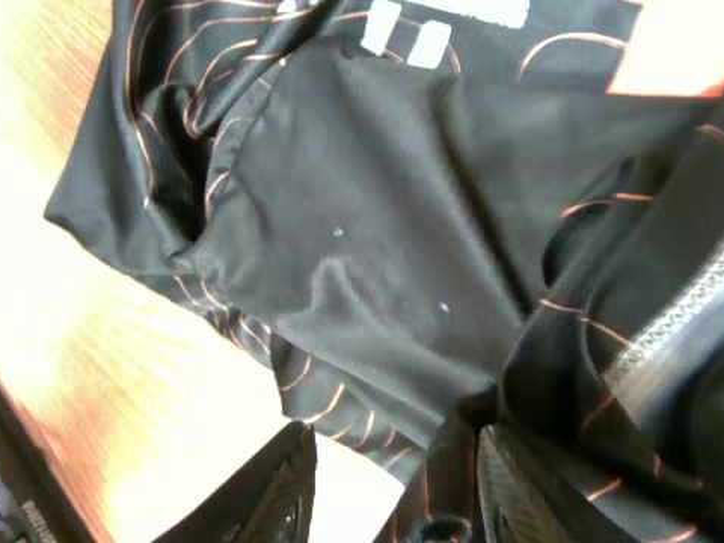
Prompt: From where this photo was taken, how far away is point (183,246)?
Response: 18.6 cm

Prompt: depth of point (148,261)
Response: 23.4 cm

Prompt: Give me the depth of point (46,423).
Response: 37.9 cm

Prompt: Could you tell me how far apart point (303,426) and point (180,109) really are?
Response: 15.6 cm

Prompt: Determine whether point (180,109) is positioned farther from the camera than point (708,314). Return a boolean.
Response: True

